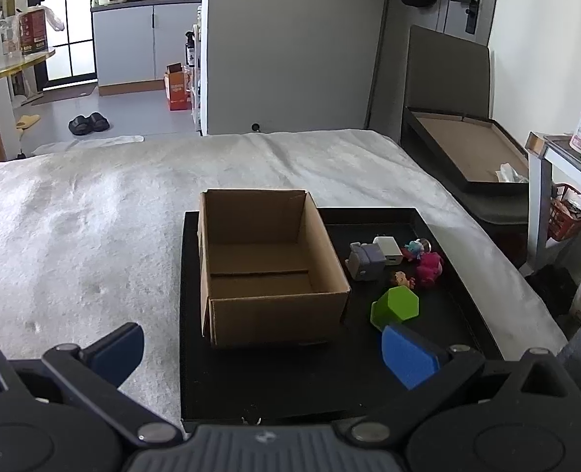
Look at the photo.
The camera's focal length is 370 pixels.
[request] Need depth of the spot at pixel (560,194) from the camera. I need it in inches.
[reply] Approximately 30.5 inches.
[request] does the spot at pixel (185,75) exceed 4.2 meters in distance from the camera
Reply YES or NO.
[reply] NO.
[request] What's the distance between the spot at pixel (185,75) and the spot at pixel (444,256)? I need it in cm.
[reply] Approximately 207.6 centimeters.
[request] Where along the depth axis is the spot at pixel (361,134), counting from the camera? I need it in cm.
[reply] Approximately 94.2 centimeters.
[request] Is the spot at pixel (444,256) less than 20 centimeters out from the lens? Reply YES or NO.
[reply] NO.
